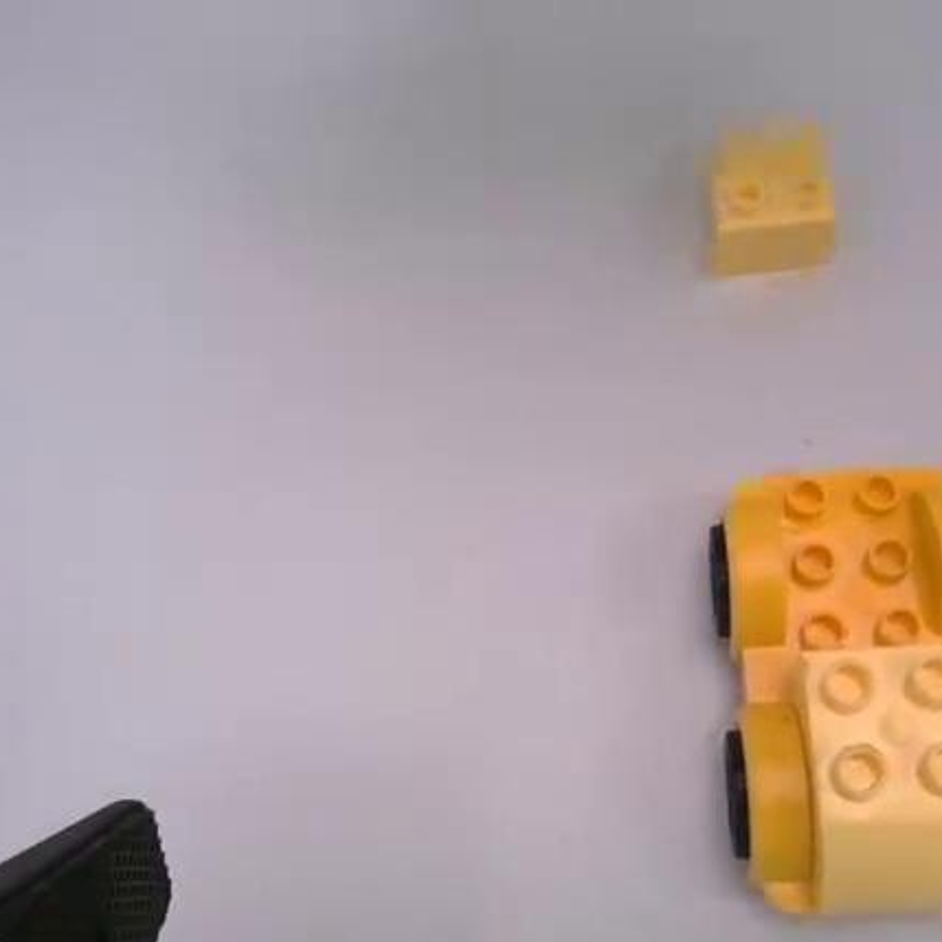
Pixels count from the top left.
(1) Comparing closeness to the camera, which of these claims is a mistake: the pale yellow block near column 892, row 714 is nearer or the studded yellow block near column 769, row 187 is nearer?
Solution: the studded yellow block is nearer
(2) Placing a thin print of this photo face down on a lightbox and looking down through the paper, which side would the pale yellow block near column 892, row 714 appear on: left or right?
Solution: left
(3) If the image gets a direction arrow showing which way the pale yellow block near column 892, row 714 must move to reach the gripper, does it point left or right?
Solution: left
